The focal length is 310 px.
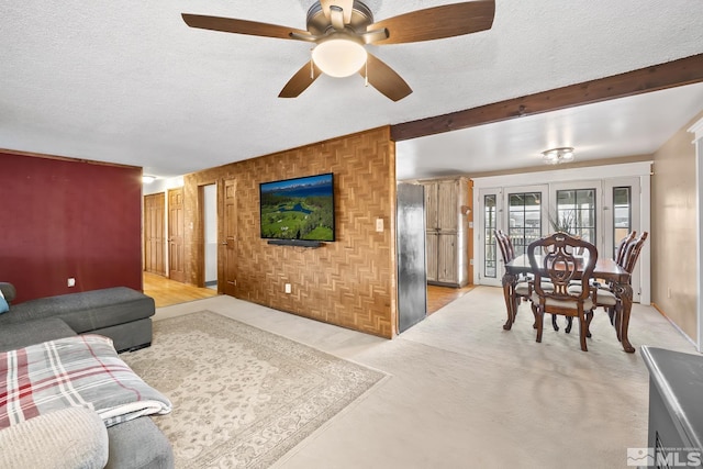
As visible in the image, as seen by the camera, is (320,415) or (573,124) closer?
(320,415)

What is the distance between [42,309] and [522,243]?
672cm

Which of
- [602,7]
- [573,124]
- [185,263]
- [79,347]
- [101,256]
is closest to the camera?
[602,7]

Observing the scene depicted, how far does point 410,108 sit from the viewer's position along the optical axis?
2814 millimetres

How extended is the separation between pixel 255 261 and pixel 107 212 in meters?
2.51

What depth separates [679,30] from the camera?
1.71 m

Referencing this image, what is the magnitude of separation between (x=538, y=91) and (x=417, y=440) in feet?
8.88

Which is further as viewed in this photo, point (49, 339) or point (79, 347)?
point (49, 339)

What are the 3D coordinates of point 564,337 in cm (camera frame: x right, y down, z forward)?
(227, 110, 329)

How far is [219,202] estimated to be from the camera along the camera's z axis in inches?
217

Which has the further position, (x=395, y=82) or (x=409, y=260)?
(x=409, y=260)

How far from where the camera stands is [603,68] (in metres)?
2.12

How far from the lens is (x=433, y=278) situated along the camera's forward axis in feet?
20.5

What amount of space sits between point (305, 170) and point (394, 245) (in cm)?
160

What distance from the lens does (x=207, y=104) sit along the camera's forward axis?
266 centimetres

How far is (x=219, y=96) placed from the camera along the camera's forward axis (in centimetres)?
248

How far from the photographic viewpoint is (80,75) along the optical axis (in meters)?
2.12

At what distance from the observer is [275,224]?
440cm

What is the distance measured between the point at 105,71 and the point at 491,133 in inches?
143

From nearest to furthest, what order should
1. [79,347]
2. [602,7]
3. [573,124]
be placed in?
[602,7]
[79,347]
[573,124]

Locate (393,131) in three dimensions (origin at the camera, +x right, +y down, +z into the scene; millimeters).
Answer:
(450, -1099, 3271)

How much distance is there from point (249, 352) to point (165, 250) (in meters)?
5.43

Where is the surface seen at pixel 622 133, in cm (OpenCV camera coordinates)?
(314, -117, 356)
